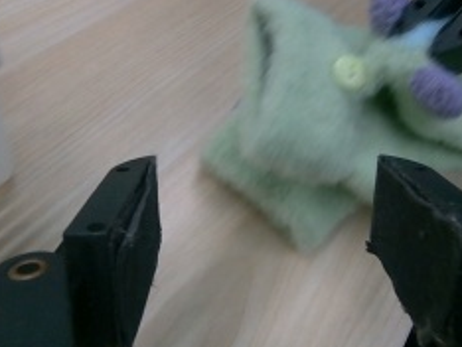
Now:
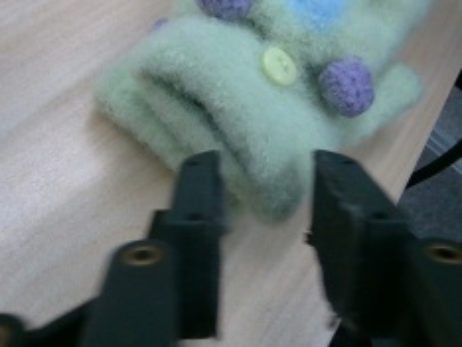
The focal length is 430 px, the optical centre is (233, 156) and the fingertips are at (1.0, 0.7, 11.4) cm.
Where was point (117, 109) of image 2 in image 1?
[220, 167]
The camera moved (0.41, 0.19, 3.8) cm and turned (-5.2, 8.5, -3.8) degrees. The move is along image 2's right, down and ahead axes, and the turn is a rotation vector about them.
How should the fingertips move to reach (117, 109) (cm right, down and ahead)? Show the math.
In image 1: (220, 167)
Lens distortion: small
Corrected for the turn = (220, 167) rotated by (5.2, -8.5, 3.8) degrees = (156, 125)
Disparity in x = 156 − 117 = 39 px
Pixels from centre = 156 − 233 = -77 px
Depth = (focal length × move right − pixels from centre × move ahead) ÷ disparity = (430 × 0.41 − (-77) × 3.8) ÷ 39 = (176.3 − (-292.6)) ÷ 39 = 468.9 ÷ 39 = 12.0 cm
Right of the camera = (x − centre x) × depth ÷ focal length = (117 − 233) × 12.0 ÷ 430 = -3.2 cm
Down from the camera = (y − centre y) × depth ÷ focal length = (109 − 156) × 12.0 ÷ 430 = -1.3 cm
Offset = (right, down, depth) − fingertips = (-3.2, -1.3, 12.0) − (1.0, 0.7, 11.4) = (-4.2, -2.0, 0.6) cm
If I closed now, would that point be between the fingertips? maybe
